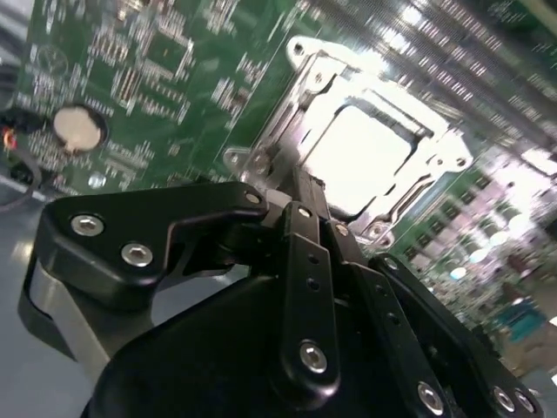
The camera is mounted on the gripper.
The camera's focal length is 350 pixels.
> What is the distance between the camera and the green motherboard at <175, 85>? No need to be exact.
6 inches
